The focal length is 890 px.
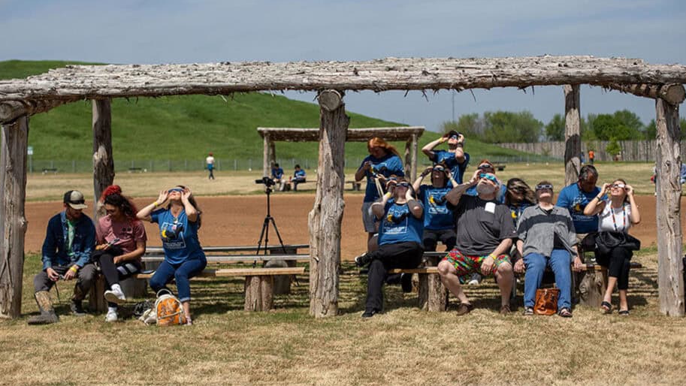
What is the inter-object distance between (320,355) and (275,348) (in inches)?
20.2

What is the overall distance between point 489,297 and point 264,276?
274 centimetres

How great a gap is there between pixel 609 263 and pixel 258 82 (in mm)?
4249

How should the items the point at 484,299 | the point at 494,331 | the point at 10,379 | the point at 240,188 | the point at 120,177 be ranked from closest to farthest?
the point at 10,379
the point at 494,331
the point at 484,299
the point at 240,188
the point at 120,177

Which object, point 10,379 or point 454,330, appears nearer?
point 10,379

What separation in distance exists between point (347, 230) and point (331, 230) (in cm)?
894

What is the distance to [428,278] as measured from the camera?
387 inches

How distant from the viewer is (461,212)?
10.0m

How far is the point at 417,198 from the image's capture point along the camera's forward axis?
415 inches

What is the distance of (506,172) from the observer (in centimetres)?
4543

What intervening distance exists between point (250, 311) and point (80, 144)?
230 feet

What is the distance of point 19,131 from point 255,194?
22.2 metres

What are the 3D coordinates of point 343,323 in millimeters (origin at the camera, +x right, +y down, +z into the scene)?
(0, 1367, 9334)

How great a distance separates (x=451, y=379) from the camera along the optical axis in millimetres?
7130

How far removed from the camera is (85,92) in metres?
9.54

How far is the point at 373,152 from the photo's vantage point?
1142 cm

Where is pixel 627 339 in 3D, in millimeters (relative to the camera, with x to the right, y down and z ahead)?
(2667, 1372, 8377)

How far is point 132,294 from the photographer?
37.0ft

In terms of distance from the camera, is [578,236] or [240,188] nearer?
[578,236]

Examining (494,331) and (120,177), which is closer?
(494,331)

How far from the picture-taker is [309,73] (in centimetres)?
959

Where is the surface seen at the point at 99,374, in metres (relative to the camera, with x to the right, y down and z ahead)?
(-2.01, 1.50, 7.35)

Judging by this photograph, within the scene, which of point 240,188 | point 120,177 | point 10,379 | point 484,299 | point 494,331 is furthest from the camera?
point 120,177
